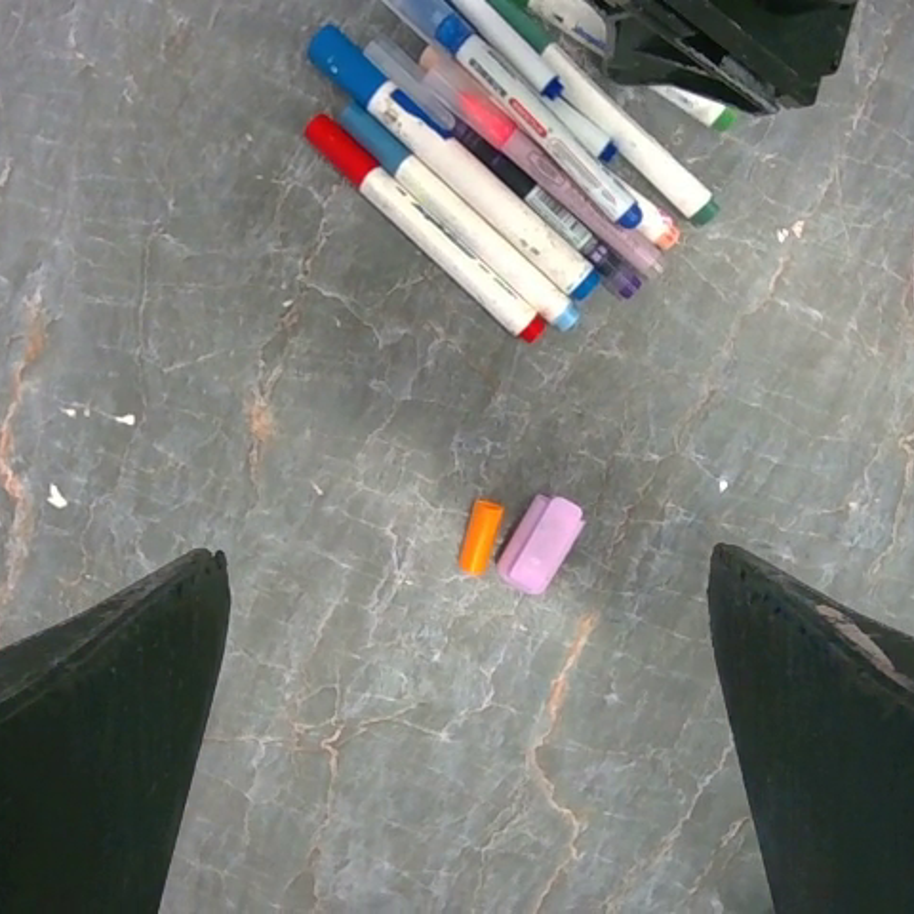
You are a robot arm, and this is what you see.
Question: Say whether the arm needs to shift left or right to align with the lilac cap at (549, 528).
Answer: right

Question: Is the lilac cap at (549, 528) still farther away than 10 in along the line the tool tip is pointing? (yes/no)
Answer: No

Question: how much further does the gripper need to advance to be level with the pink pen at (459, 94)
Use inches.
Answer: 8.7

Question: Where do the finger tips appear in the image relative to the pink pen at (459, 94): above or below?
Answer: Below

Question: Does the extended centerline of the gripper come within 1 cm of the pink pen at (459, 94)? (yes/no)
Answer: No

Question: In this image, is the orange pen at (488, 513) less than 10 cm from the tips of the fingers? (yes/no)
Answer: No

